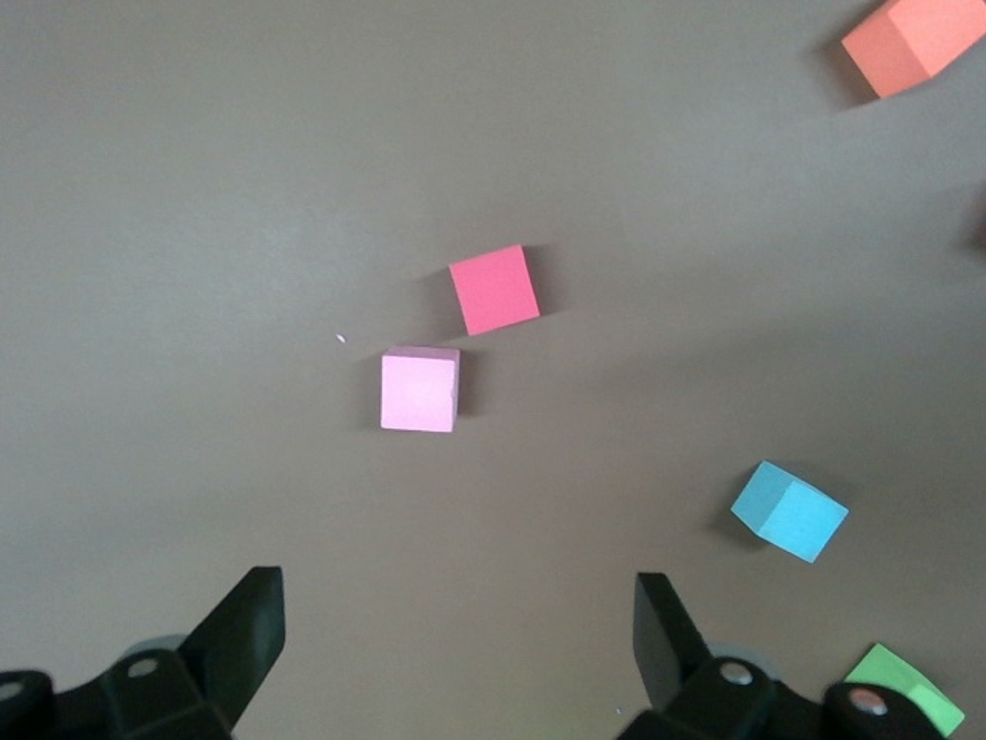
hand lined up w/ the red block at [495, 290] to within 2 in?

no

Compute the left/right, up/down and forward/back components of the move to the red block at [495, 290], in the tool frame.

right 0.3 in, up 4.1 in and forward 13.0 in

